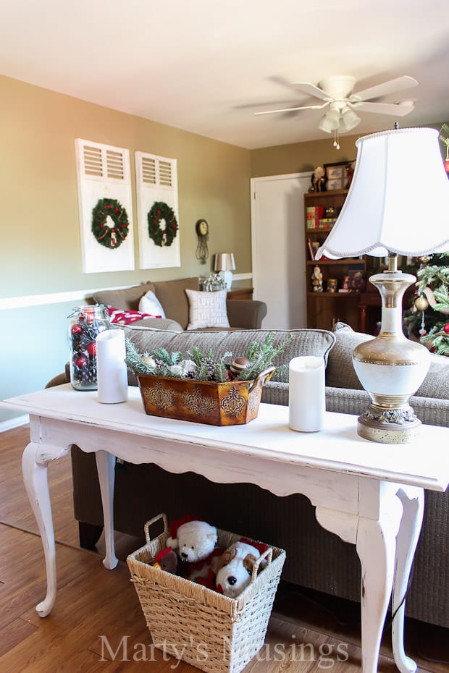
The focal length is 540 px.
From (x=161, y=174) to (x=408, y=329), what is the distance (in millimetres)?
2766

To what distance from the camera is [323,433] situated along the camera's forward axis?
130 centimetres

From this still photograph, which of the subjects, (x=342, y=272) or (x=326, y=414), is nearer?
(x=326, y=414)

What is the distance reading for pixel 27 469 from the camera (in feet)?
5.41

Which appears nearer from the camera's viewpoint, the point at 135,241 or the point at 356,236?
the point at 356,236

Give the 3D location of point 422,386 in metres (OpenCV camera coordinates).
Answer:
(0.55, 0.14, 1.48)

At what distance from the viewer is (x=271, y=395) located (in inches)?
63.7

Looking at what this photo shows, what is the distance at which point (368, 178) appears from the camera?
1170mm

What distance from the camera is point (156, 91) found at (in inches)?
165

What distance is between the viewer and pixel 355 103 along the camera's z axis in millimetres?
4020

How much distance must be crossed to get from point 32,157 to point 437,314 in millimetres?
3184

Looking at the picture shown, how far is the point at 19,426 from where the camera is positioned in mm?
3939

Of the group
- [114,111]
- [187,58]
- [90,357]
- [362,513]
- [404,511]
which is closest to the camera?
[362,513]

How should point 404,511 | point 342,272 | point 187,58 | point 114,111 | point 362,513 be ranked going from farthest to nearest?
point 342,272
point 114,111
point 187,58
point 404,511
point 362,513

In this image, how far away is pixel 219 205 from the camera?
242 inches

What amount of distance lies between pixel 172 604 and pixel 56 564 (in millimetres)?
805

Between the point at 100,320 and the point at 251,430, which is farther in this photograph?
the point at 100,320

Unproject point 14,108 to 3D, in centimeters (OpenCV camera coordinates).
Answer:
(-149, -162, 378)

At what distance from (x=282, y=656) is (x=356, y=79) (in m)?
3.89

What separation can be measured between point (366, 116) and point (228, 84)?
175 centimetres

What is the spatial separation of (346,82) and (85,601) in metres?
3.85

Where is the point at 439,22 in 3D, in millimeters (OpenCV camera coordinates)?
(1232, -1796, 3061)

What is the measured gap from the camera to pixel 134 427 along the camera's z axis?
1392 mm
